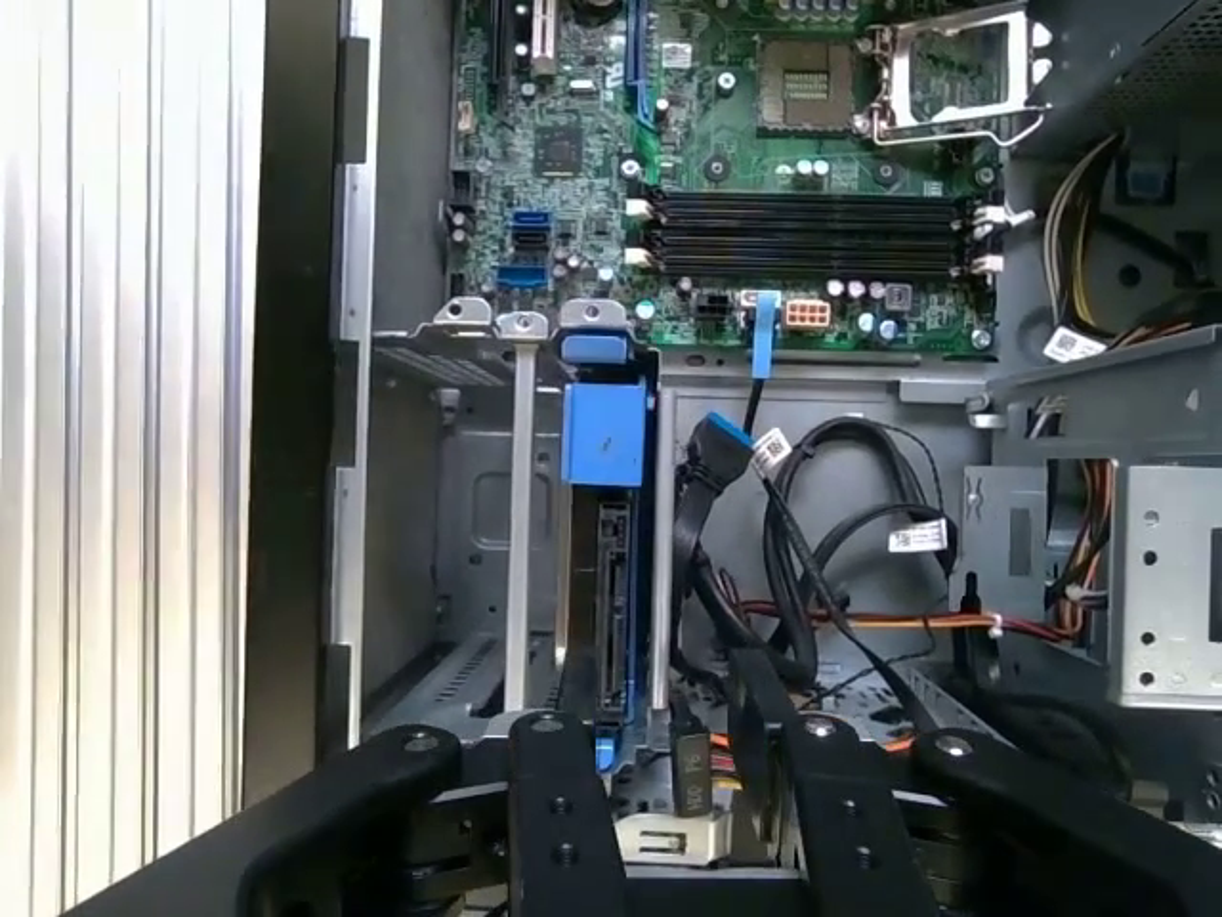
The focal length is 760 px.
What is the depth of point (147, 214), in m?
0.37
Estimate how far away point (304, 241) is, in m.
0.19
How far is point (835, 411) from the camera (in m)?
0.35
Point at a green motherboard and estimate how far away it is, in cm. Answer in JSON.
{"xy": [707, 113], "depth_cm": 34.0}
